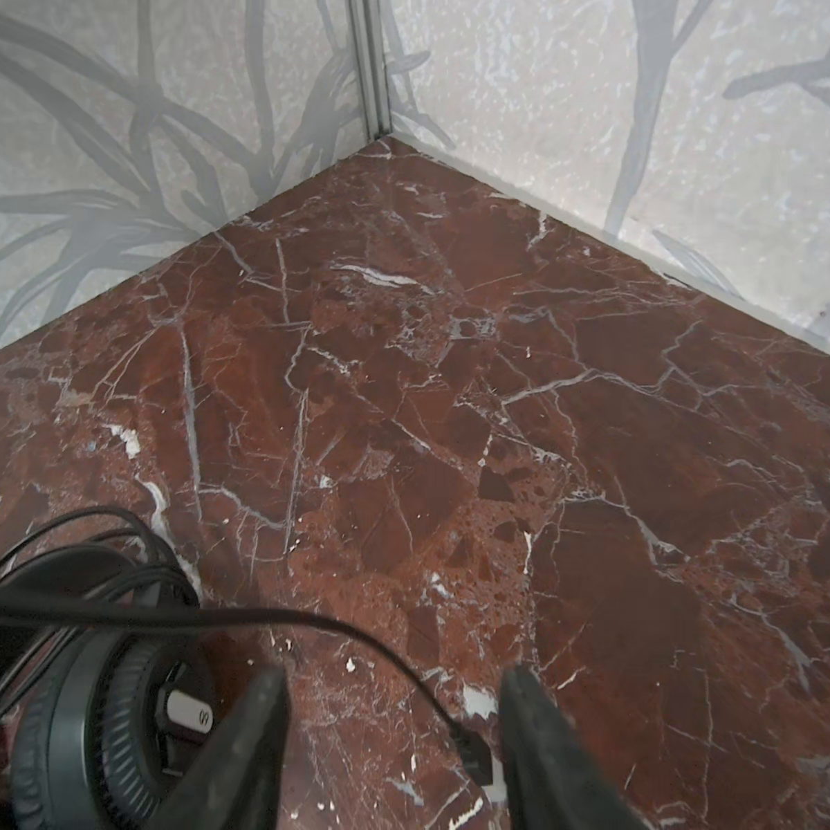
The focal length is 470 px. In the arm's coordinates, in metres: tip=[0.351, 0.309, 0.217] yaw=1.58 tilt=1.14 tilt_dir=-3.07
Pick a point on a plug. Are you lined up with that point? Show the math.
Plug: pixel (476, 756)
Where the gripper would land if lowered vertically: (434, 764)
Error right in the picture ≈ 0.022 m
Error up in the picture ≈ 0.003 m
Picture right, in the arm's axes = (cos(yaw), sin(yaw)) = (cos(1.58), sin(1.58)) = (-0.009, 1.000)
Picture up, in the arm's axes = (-sin(yaw), cos(yaw)) = (-1.000, -0.009)
Move = error right × picture right + error up × picture up = 0.022 × (-0.009, 1.000) + 0.003 × (-1.000, -0.009) = (-0.003, 0.022) m
Target = tip + move = (0.351, 0.309) + (-0.003, 0.022) = (0.348, 0.331) m
Length of the move = √((-0.003)² + 0.022²) = 0.022 m
Lined up (within 0.02 m)? 0.022 ≥ 0.02, so no
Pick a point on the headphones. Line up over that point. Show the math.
Headphones: pixel (121, 704)
Where the gripper would land if lowered vertically: (434, 764)
Error right in the picture ≈ -0.134 m
Error up in the picture ≈ 0.017 m
Picture right, in the arm's axes = (cos(yaw), sin(yaw)) = (cos(1.58), sin(1.58)) = (-0.009, 1.000)
Picture up, in the arm's axes = (-sin(yaw), cos(yaw)) = (-1.000, -0.009)
Move = error right × picture right + error up × picture up = -0.134 × (-0.009, 1.000) + 0.017 × (-1.000, -0.009) = (-0.016, -0.134) m
Target = tip + move = (0.351, 0.309) + (-0.016, -0.134) = (0.335, 0.175) m
Length of the move = √((-0.016)² + (-0.134)²) = 0.135 m
Lined up to begin with (within 0.02 m)? 0.135 ≥ 0.02, so no
